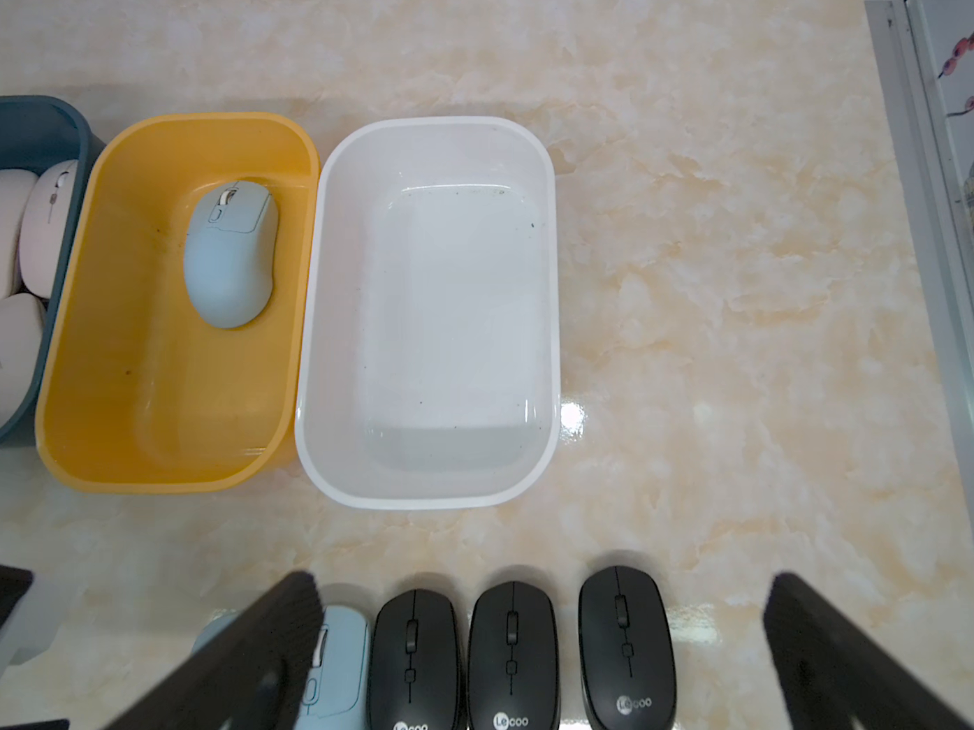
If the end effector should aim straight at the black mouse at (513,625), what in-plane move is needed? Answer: 2.0 centimetres left; 19.5 centimetres down.
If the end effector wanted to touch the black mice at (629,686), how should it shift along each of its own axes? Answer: 5.1 centimetres right; 21.1 centimetres down; 10.3 centimetres forward.
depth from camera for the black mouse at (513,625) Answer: 29.7 centimetres.
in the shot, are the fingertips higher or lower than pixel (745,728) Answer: Higher.
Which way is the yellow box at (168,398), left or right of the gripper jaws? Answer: Left.
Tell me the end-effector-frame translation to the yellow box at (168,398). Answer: 28.7 centimetres left; 10.8 centimetres down; 23.5 centimetres forward.
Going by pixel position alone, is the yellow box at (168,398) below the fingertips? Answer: No.
